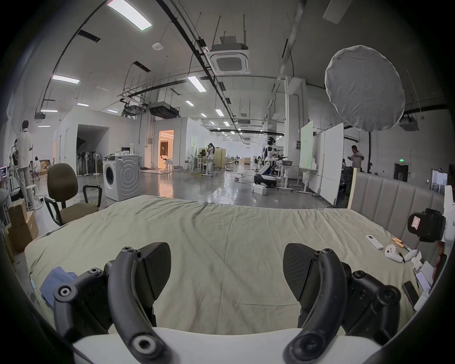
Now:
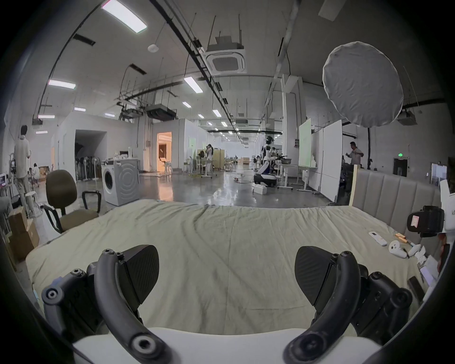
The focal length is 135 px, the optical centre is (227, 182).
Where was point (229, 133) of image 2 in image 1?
[231, 133]
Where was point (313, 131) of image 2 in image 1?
[314, 133]
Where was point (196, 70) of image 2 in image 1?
[200, 69]
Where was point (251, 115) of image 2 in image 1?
[253, 116]
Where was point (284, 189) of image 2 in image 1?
[284, 190]
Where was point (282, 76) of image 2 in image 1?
[285, 78]
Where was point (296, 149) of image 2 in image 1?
[297, 151]
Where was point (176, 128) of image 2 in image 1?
[179, 126]
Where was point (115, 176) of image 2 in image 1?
[116, 171]
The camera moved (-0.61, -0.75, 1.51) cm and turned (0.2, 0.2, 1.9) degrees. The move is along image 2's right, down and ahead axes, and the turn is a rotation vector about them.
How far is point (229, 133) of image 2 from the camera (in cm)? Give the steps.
Match in image 1: (231, 133)
Lens distortion: small
Without the rotation = (231, 133) rotated by (-0.2, -0.2, -1.9) degrees = (229, 133)
Shift in x = 229 - 229 = 0 px, too small to triangulate
Estimated depth ~ 733.2 cm
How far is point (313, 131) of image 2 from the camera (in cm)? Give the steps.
Match in image 1: (314, 133)
Lens distortion: too large to triangulate
Estimated depth ~ 359.6 cm
